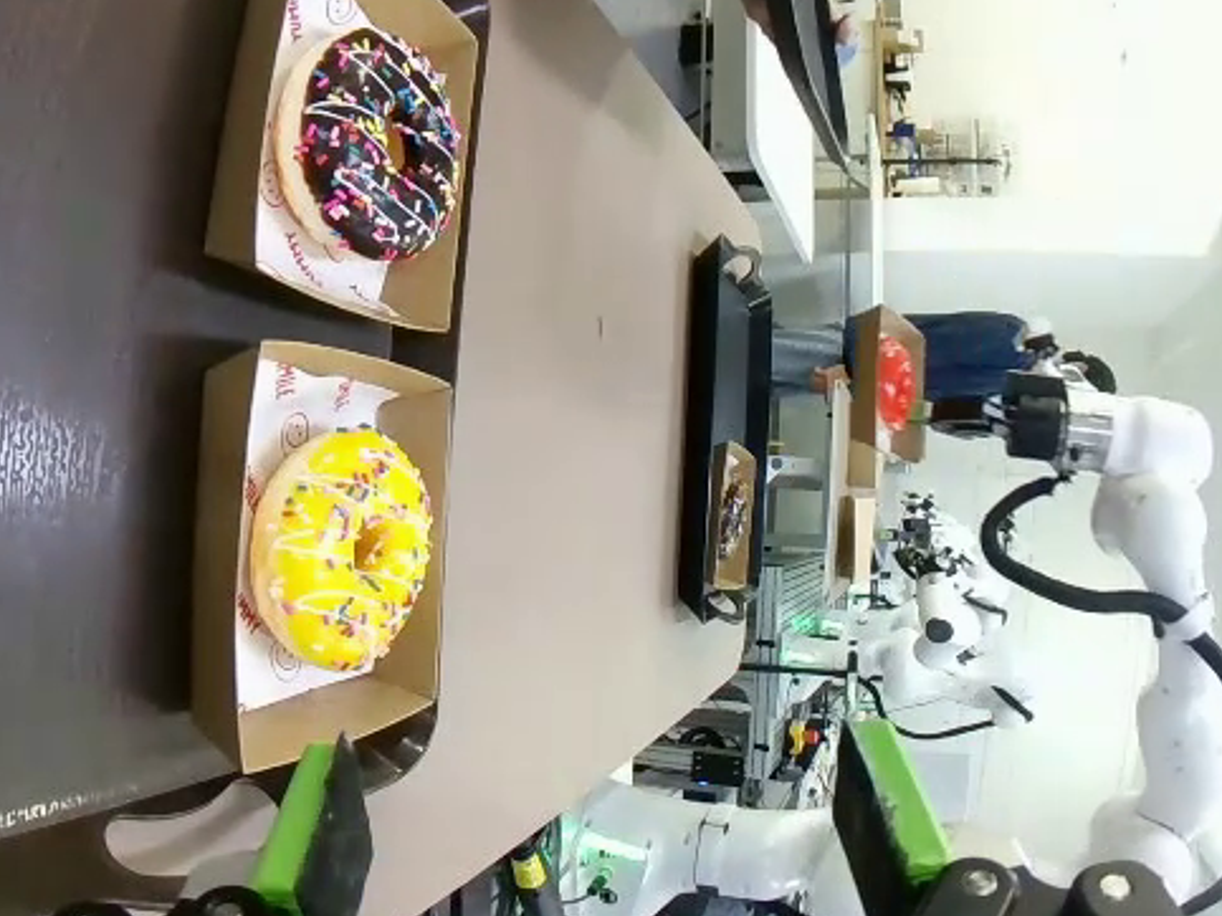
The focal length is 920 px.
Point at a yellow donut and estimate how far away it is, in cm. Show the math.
Position in the image: (342, 512)
Edges: (341, 431), (341, 669)
Size in pixels = 669 - 431 = 238 px
Real size ≈ 9.0 cm
Depth = focal length · real size / size in pixels = 920 · 9.0 / 238 = 34.8 cm
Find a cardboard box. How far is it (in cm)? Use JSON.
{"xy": [866, 380], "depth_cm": 83.4}
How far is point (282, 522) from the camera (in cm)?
30.2
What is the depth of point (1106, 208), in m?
4.30
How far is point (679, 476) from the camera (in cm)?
86.2
